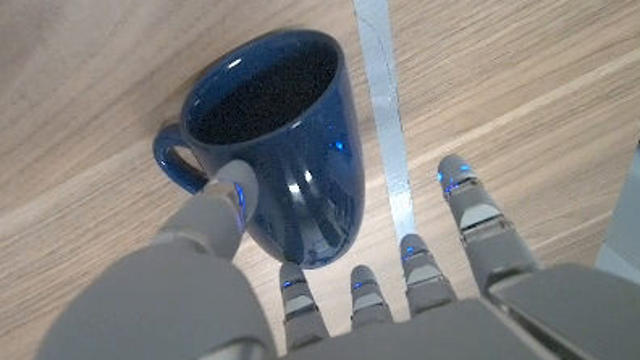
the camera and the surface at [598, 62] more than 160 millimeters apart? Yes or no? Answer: yes
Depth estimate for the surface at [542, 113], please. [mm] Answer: 317
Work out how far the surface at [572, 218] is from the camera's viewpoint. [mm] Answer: 410
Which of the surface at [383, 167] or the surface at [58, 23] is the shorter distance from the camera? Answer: surface at [58, 23]
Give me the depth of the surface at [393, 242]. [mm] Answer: 340
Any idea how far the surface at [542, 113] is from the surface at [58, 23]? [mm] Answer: 335
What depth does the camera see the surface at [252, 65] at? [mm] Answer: 188
